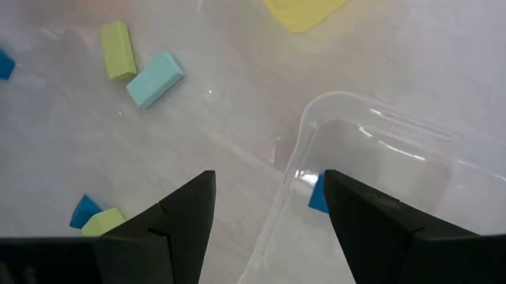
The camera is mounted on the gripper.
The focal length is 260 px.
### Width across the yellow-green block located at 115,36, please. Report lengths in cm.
3.2 cm

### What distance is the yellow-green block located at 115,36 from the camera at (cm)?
28.2 cm

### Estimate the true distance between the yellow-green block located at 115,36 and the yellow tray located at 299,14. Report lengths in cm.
20.0 cm

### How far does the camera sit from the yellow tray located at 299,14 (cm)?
24.5 cm

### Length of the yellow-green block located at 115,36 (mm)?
63 mm

